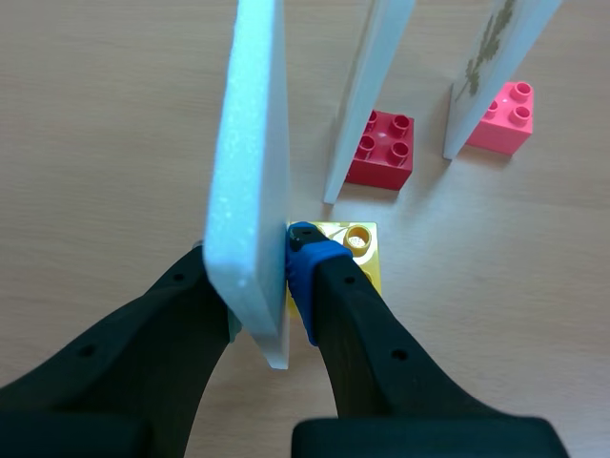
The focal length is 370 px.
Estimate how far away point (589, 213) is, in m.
0.200
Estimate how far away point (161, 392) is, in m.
0.077
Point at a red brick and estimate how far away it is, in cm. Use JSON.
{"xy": [383, 147], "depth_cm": 18.2}
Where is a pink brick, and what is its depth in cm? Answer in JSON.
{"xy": [504, 118], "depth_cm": 19.1}
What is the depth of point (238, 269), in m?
0.059
